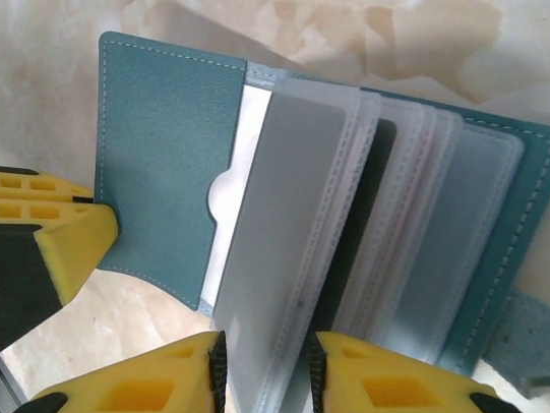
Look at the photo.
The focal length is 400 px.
Q1. Depth of point <450, 1> from the viewer in inches?
A1. 4.4 in

Q2. Distance of point <293, 9> from the lens in inches?
A2. 5.6 in

Q3. Is the distance from the camera to point <117, 54> greater than the distance to point <246, 280>?
A3. yep

Q4. What distance separates point <117, 54> from point <79, 89> in inches?
A4. 3.3 in

